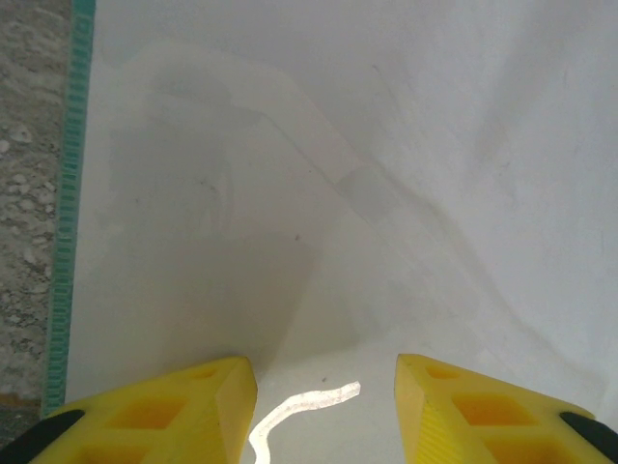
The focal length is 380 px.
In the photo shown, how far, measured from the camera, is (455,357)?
0.118 meters

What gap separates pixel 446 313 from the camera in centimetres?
11.3

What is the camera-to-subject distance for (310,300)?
0.310 feet

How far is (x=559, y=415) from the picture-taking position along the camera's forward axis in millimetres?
61

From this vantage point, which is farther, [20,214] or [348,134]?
[348,134]

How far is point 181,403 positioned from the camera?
68mm

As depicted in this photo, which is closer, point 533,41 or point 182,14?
point 182,14

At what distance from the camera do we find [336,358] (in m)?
0.101

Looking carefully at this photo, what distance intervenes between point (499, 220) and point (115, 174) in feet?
0.340

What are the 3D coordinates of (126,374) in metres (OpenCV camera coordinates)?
(-0.040, 0.031, 0.081)

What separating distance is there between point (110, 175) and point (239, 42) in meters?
0.037

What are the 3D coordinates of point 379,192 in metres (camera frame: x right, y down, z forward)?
(0.017, -0.010, 0.096)

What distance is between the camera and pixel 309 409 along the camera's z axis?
0.101 m

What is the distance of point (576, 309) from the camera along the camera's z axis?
13.8cm

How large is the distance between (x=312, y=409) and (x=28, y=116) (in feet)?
0.301

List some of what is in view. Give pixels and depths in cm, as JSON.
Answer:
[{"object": "speckled bench", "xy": [28, 145], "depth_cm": 6.7}, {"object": "ribbed teal folder", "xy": [66, 192], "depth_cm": 7.1}]

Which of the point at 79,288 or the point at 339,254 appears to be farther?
the point at 339,254

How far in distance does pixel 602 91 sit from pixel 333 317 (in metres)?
0.113
